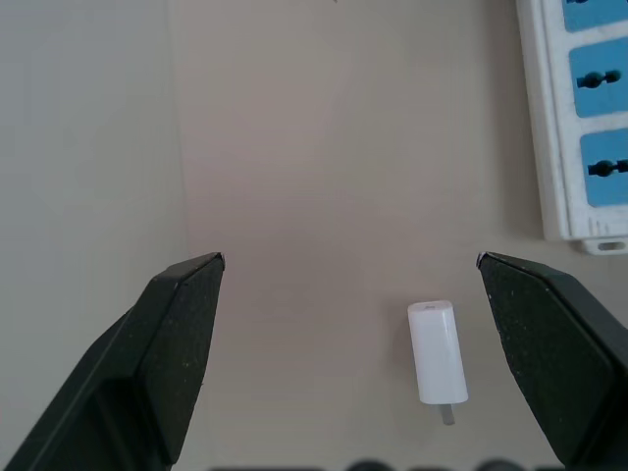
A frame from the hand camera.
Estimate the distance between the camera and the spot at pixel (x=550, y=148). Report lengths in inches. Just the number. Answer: 6.8
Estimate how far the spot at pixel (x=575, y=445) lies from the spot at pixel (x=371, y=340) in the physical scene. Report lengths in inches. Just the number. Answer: 6.1
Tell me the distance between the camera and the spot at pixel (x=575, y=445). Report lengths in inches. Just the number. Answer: 2.6
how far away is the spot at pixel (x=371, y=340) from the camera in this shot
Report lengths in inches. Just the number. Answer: 8.6
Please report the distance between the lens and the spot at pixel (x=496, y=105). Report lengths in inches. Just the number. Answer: 8.2
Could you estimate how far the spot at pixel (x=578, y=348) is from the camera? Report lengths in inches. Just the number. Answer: 2.5
